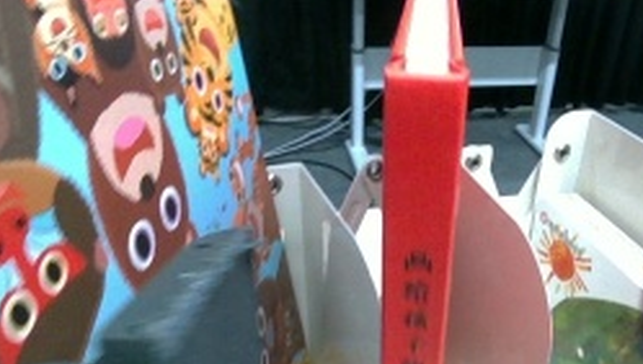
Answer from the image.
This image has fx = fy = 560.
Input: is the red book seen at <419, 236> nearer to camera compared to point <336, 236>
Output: Yes.
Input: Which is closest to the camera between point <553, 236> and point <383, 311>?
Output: Point <383, 311>.
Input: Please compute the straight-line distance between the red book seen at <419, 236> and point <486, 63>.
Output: 87.4 in.
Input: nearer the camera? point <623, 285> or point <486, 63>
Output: Point <623, 285>.
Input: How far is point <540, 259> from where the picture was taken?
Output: 11.8 in.
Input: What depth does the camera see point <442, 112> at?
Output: 3.0 in.
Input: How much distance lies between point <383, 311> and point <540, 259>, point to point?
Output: 9.3 in.
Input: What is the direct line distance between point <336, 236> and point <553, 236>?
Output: 5.2 in.
